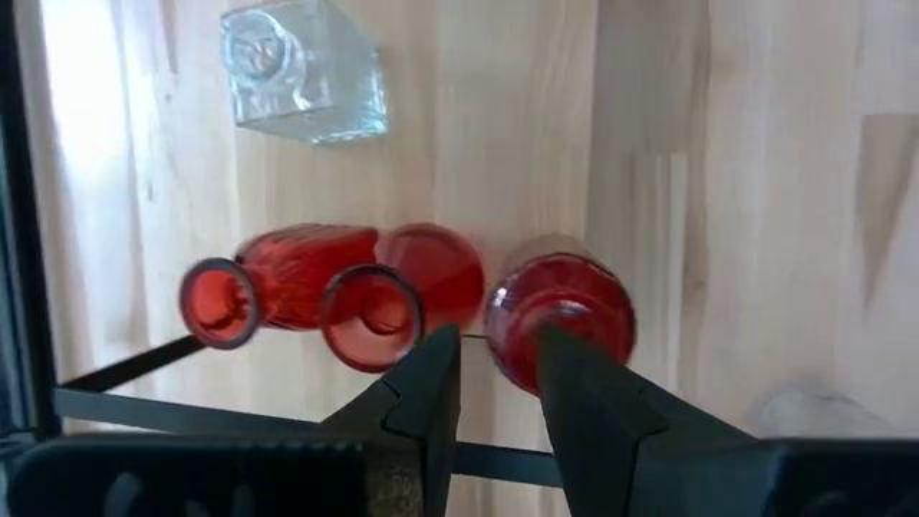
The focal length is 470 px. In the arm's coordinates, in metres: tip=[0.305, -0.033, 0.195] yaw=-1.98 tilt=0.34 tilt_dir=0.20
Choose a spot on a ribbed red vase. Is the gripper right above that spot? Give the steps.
Ribbed red vase: pixel (397, 296)
Spot straight below the gripper: (520, 313)
Error right in the image ≈ -0.049 m
Error up in the image ≈ 0.000 m
Image right, in the arm's axes = (cos(yaw), sin(yaw)) = (cos(-1.98), sin(-1.98)) = (-0.398, -0.917)
Image up, in the arm's axes = (-sin(yaw), cos(yaw)) = (0.917, -0.398)
Move = error right × image right + error up × image up = -0.049 × (-0.398, -0.917) + 0.000 × (0.917, -0.398) = (0.020, 0.045) m
Target = tip + move = (0.305, -0.033) + (0.020, 0.045) = (0.325, 0.012) m
Length of the move = √(0.020² + 0.045²) = 0.049 m
Lined up (within 0.02 m)? 0.049 ≥ 0.02, so no
